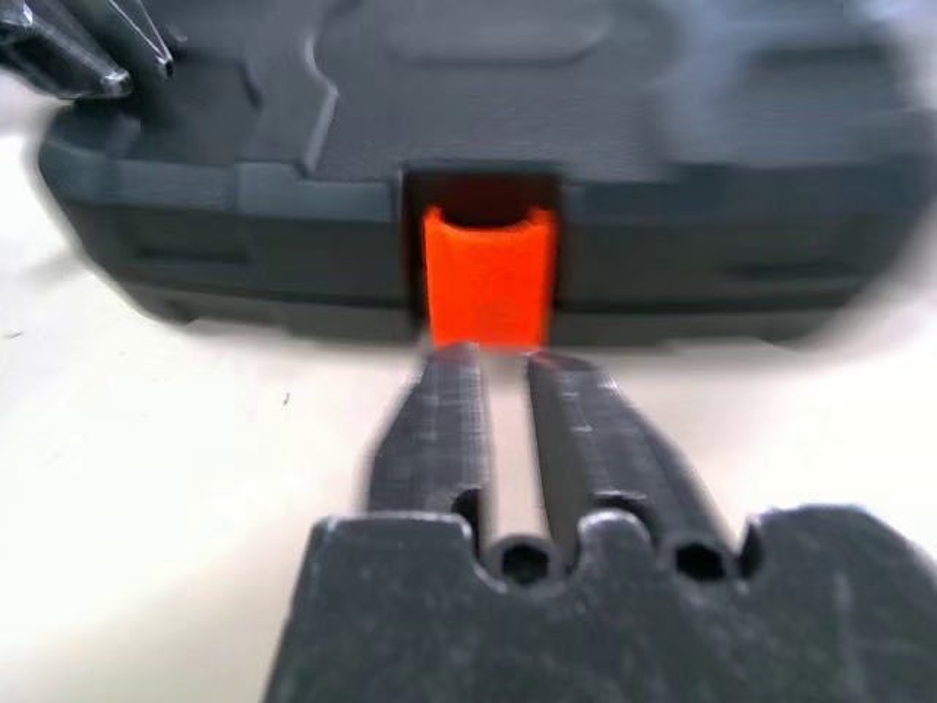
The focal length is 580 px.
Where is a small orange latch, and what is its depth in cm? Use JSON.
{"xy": [489, 277], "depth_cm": 12.9}
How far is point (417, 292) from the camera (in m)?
0.151
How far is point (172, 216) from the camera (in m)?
0.142
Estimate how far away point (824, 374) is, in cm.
15.0
